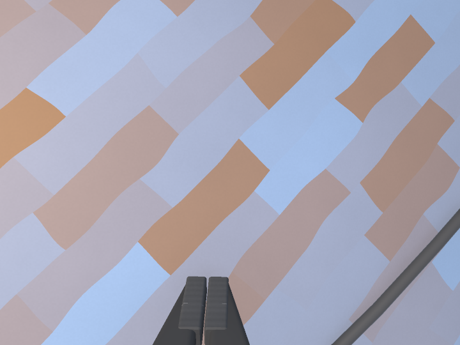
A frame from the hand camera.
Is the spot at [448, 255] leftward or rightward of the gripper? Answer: Right.
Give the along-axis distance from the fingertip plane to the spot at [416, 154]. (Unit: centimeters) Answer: 4.6 cm.
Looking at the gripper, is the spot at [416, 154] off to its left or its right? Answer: Right.
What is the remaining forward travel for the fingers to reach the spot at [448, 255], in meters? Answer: 0.026 m.
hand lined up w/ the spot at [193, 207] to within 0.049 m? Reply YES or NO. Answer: YES.
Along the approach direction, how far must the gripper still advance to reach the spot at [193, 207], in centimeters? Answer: 1.7 cm.
